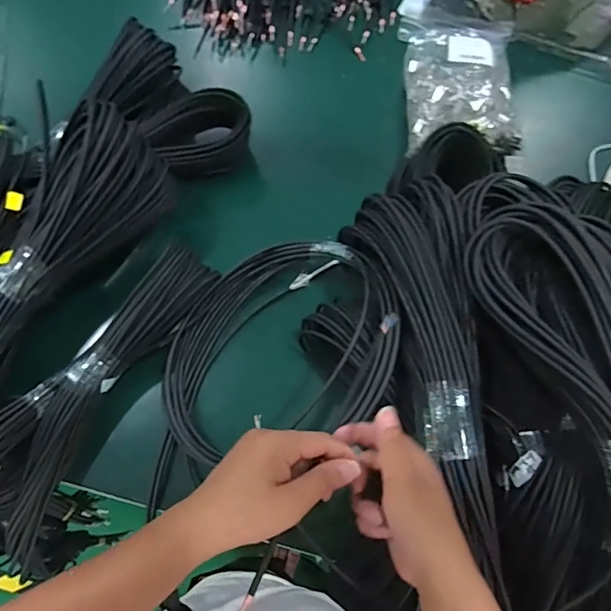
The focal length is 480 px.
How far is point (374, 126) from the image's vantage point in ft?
2.699

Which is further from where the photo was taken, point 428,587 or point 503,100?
point 503,100

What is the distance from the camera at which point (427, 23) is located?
84.6 cm

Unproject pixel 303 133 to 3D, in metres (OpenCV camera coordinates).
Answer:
(-0.005, -0.285, 0.839)

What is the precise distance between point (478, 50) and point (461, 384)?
1.863 feet

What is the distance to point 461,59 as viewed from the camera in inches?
30.63

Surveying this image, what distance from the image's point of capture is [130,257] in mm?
737

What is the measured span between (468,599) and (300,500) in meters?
0.136

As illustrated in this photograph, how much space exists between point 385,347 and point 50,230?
1.478ft

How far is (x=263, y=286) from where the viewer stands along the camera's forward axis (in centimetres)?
70.8

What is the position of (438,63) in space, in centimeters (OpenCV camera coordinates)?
(20.5, -37.0, 79.0)

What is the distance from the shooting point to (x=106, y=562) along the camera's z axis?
33.1 centimetres

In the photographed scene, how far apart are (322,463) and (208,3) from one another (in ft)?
2.740

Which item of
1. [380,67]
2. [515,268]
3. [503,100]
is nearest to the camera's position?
[515,268]

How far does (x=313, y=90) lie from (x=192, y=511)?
0.743 meters

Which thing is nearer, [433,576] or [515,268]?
[433,576]

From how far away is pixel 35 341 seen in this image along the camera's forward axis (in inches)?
26.64

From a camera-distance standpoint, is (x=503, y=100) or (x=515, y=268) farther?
(x=503, y=100)

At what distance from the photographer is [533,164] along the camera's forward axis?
93.0 cm

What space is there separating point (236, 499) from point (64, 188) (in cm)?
48.4

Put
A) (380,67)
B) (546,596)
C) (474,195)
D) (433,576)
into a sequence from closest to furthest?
1. (433,576)
2. (546,596)
3. (474,195)
4. (380,67)

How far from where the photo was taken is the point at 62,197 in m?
0.619

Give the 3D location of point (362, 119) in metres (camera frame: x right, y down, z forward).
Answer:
(0.094, -0.304, 0.831)
